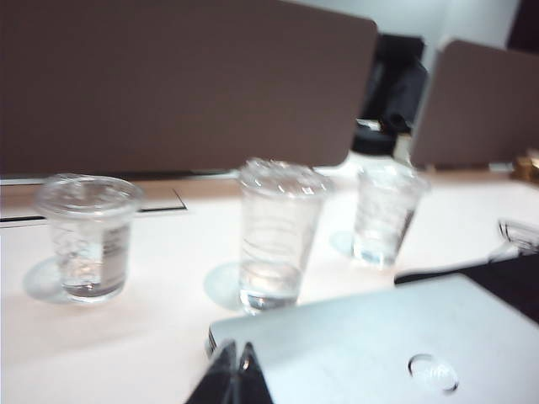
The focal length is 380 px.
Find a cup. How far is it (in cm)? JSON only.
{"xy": [88, 209], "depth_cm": 33.4}
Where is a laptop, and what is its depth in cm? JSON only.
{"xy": [431, 341], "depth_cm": 36.4}
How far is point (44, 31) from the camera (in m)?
0.523
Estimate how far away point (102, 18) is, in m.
0.547
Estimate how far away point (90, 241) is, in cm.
34.7
